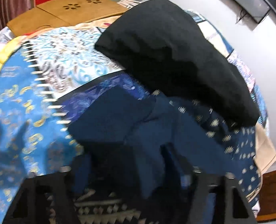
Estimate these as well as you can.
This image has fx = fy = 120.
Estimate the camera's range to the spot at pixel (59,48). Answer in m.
0.106
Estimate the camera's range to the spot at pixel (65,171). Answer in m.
0.058
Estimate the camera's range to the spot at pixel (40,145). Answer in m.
0.083
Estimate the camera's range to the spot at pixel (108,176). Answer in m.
0.083
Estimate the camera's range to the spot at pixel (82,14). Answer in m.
0.306
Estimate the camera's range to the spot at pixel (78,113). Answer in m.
0.110
